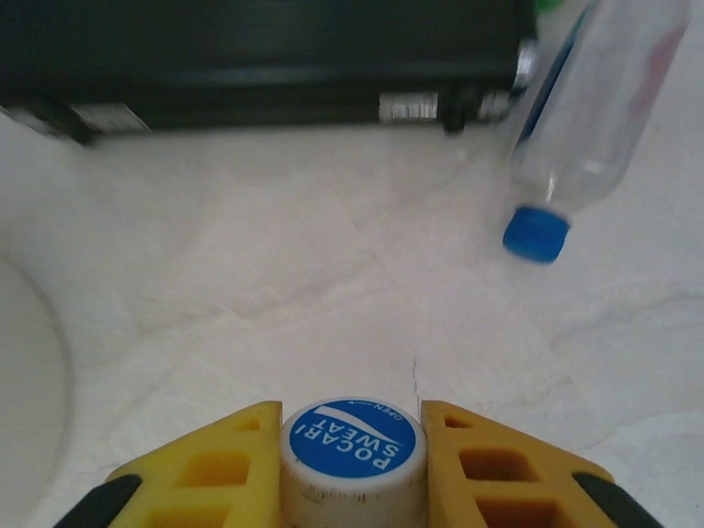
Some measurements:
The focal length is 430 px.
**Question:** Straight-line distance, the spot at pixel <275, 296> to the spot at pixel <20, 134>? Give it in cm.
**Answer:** 20.5

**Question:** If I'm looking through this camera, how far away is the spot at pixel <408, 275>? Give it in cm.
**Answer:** 26.5

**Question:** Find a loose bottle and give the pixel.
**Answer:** <589, 110>

